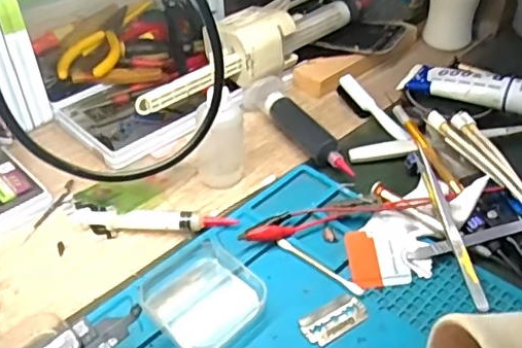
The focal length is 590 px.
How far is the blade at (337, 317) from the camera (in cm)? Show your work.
Opposite edges: (305, 337), (363, 303)
Physical size ≈ 4.1 cm
Size in the image = √((363 - 305)² + (337 - 303)²) = 67 px
Distance from the camera = focal length · physical size / size in the image = 590 · 4.1 / 67 = 36.1 cm
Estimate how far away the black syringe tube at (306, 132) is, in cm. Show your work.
Opposite edges: (246, 88), (355, 174)
Physical size ≈ 11.5 cm
Size in the image = √((355 - 246)² + (174 - 88)²) = 139 px
Distance from the camera = focal length · physical size / size in the image = 590 · 11.5 / 139 = 48.8 cm
